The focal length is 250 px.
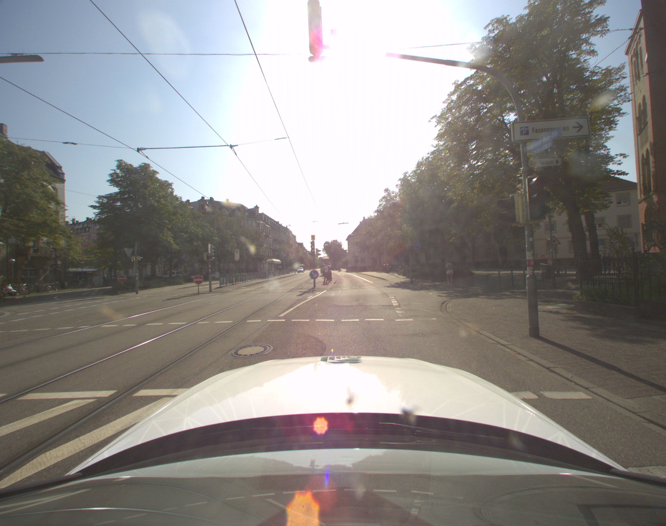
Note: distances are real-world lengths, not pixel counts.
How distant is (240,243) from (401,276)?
3443cm

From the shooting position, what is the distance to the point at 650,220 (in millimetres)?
8651

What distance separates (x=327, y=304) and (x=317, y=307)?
34.6 inches

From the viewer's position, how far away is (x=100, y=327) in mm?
7242

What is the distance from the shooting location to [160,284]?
86.6 ft

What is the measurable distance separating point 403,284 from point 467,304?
33.3 feet

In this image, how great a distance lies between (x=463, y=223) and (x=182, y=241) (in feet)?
105

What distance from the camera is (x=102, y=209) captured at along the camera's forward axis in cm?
2297

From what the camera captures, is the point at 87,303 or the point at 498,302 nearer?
the point at 498,302

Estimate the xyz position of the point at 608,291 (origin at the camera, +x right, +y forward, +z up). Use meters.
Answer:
(6.51, 5.99, -0.70)

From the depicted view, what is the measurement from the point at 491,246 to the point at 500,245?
8.16 metres

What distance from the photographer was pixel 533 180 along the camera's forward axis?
4.82 m

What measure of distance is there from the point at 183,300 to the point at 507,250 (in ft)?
166

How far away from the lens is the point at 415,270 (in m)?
28.6

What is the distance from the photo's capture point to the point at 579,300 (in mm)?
6314

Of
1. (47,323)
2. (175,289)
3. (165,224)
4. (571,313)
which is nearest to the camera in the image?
(571,313)

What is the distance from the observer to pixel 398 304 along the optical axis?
9477 millimetres

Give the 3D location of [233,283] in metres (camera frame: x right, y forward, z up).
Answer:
(-10.20, 24.32, -2.15)

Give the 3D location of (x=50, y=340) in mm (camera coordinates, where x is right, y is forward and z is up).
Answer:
(-6850, 5948, -1859)

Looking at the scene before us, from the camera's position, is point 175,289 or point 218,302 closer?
point 218,302

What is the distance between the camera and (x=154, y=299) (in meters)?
14.6

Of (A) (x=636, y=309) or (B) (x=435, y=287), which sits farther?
(B) (x=435, y=287)

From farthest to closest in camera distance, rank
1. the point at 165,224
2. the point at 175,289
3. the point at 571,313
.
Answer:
1. the point at 165,224
2. the point at 175,289
3. the point at 571,313
